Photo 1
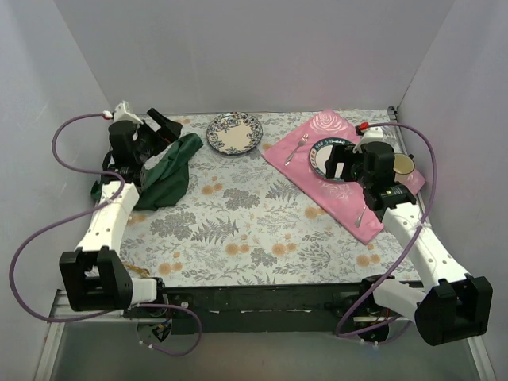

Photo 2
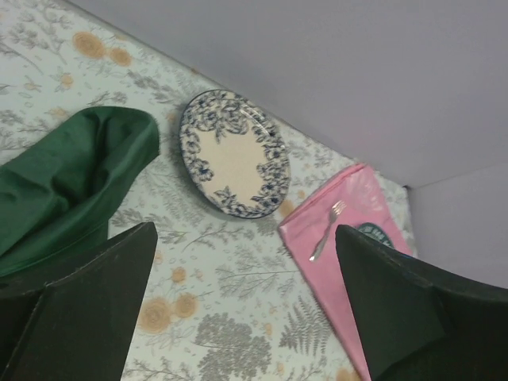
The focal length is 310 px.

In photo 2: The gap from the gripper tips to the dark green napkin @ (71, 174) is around 9.8 inches.
